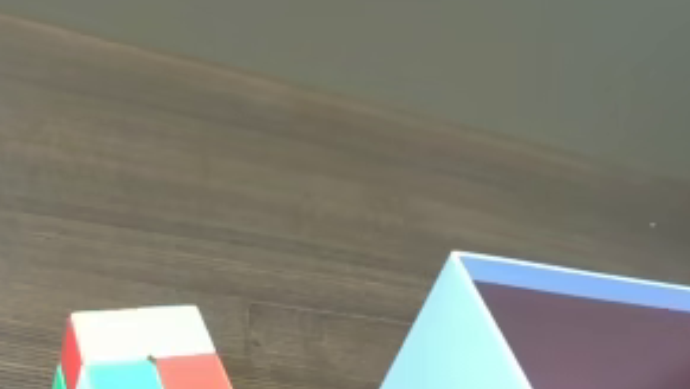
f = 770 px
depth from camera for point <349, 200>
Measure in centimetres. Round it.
51 cm from the camera.
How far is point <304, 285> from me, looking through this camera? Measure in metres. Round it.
Estimated at 0.41 m.
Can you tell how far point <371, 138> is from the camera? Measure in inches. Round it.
Depth: 23 in.
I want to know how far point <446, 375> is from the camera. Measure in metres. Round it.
0.30 m from the camera.
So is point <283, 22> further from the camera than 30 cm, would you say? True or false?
True
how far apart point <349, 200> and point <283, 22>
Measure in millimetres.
Around 177 mm, point to point.
